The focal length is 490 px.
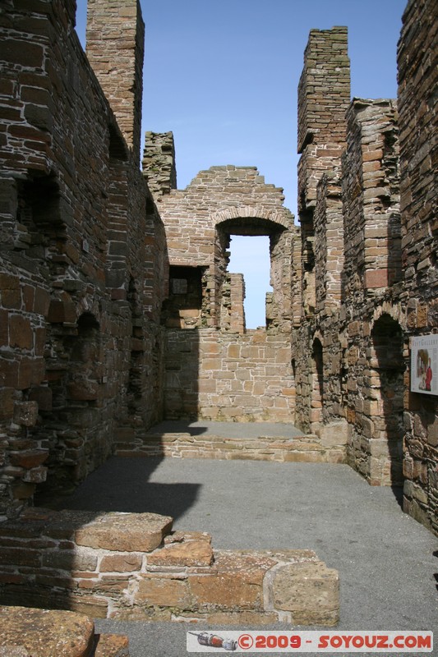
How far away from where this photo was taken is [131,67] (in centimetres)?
1062

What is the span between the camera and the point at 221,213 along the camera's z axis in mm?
17078

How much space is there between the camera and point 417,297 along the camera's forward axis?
5.72 meters

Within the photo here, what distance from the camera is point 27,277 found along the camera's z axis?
489 centimetres

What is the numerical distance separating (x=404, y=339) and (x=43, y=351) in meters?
4.30

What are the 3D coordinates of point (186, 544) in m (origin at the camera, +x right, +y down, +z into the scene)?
(-0.26, 1.73, 3.95)

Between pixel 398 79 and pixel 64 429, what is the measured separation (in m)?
6.68

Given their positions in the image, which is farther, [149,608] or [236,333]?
[236,333]

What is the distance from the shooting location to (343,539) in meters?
5.34

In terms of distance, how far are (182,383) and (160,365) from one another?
1191mm

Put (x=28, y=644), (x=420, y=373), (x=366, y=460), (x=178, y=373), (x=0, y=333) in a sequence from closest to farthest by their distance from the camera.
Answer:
(x=28, y=644), (x=0, y=333), (x=420, y=373), (x=366, y=460), (x=178, y=373)

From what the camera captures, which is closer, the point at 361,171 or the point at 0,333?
the point at 0,333

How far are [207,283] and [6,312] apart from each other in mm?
12383

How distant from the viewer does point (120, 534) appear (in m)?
3.83

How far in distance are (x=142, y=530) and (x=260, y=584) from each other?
0.99 m

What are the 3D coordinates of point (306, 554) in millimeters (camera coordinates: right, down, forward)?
(709, 1842, 3998)

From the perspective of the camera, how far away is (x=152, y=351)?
12977 millimetres

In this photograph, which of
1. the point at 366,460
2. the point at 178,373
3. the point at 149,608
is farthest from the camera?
the point at 178,373

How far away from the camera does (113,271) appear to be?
9562 mm

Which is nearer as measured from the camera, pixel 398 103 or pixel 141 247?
pixel 398 103

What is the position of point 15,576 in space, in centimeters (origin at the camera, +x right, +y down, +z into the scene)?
(-163, 199, 394)

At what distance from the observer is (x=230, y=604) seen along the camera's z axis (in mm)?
3645

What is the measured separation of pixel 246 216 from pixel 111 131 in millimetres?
8412
